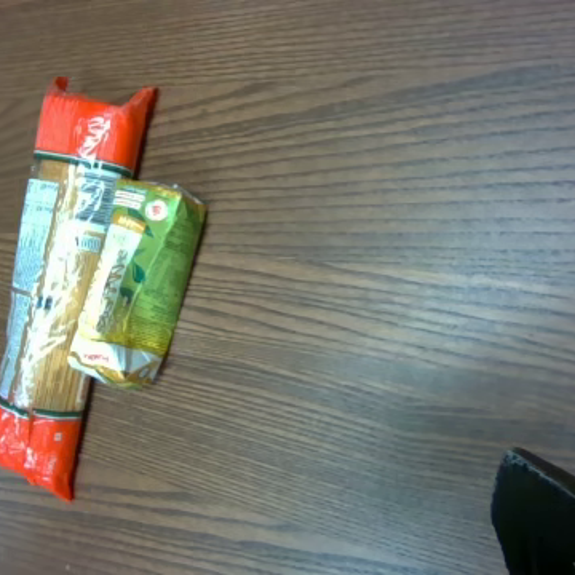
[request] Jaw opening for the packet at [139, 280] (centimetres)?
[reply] ~6.3 cm
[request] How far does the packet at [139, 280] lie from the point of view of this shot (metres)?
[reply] ~0.336 m
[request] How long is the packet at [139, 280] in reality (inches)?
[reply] ~5.1 in
